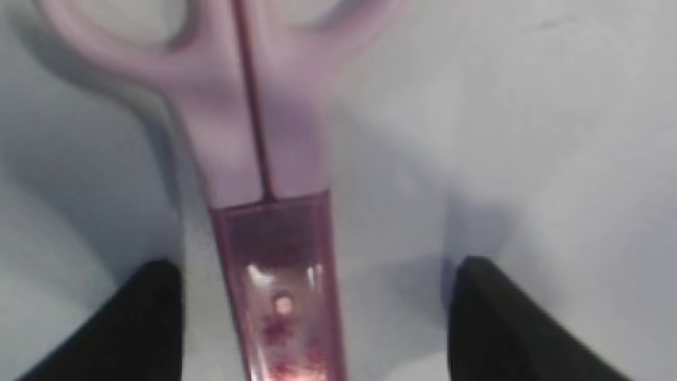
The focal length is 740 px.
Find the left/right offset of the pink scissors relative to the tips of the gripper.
left: 11 mm
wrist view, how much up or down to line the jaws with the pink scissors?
up: 39 mm
